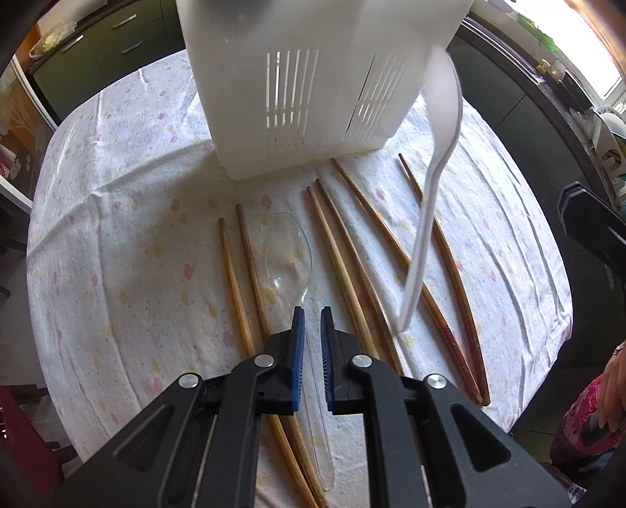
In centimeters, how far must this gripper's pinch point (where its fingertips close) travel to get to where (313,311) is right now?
1.0

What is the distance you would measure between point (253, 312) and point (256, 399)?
7.5 centimetres

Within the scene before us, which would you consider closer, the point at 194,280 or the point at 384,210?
the point at 194,280

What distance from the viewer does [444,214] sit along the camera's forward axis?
0.174 metres

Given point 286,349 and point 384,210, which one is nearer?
point 286,349

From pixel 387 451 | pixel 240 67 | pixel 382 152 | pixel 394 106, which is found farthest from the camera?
pixel 382 152

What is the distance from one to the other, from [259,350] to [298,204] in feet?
0.314

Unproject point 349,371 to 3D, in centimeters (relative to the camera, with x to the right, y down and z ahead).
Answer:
(1.3, 4.0, 7.6)

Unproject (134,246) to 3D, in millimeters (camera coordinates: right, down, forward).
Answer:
(-124, -7, 136)

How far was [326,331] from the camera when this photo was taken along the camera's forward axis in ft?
0.326

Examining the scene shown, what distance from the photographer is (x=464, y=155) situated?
20.1 centimetres

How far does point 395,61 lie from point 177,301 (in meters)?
0.187

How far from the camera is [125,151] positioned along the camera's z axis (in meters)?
0.156

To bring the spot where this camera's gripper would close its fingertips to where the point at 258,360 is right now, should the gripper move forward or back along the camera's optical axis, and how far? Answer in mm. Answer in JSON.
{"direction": "back", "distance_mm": 53}

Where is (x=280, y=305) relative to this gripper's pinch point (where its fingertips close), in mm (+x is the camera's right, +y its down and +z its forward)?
(-18, -6, 8)

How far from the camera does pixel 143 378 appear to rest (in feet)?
0.370

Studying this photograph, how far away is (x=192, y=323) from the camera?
0.129m

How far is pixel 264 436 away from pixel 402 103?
229mm

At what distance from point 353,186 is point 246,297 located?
4.11 inches

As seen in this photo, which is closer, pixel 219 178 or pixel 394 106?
pixel 394 106

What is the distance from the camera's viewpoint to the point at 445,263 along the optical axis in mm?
161

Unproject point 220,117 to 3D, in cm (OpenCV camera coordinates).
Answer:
(-4.4, -6.8, 9.7)

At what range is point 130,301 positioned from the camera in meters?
0.125

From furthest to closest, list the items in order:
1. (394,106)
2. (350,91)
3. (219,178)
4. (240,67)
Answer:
(219,178) > (394,106) > (350,91) > (240,67)

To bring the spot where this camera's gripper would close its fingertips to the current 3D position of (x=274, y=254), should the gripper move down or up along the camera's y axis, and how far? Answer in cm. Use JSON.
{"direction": "up", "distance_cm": 3.6}

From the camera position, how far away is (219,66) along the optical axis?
6.9cm

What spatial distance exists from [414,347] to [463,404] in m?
0.093
